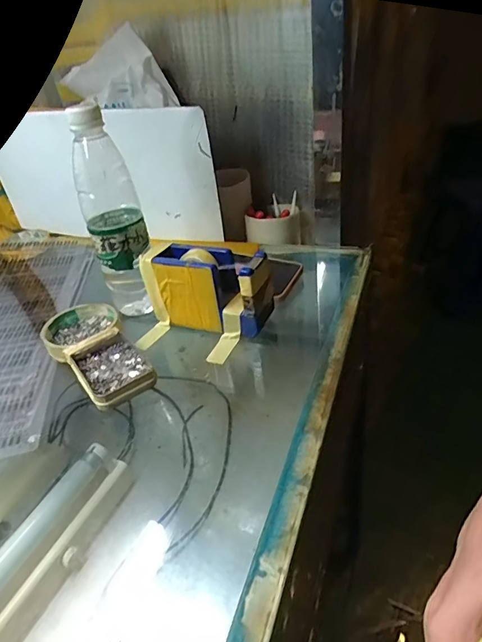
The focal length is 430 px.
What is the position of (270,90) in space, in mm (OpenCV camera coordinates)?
(42, -329, 612)

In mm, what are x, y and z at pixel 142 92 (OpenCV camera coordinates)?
(-151, -351, 658)

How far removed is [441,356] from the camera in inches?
60.75

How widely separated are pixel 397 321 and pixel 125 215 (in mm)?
1116

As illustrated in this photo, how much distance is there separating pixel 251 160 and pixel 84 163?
341 millimetres

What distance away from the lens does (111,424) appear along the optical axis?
1.983ft

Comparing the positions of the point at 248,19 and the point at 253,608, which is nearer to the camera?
the point at 253,608

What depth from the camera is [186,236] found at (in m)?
0.667

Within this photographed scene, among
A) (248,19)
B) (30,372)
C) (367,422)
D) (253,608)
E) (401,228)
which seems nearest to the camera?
(253,608)

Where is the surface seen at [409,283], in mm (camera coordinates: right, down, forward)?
(539, -120, 1375)

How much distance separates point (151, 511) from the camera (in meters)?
0.498

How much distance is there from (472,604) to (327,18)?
0.520 metres

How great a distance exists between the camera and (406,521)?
1018mm

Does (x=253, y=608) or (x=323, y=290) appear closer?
(x=253, y=608)

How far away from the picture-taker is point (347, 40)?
1.676ft

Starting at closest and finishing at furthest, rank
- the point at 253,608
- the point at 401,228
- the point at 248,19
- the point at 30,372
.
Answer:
1. the point at 253,608
2. the point at 30,372
3. the point at 248,19
4. the point at 401,228

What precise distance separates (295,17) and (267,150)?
182 mm

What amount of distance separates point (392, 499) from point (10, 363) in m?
0.909

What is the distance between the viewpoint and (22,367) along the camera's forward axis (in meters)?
0.465

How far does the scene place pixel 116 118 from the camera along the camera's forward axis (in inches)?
22.72

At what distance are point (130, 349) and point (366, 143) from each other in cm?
44.6

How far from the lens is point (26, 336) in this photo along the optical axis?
20.26 inches
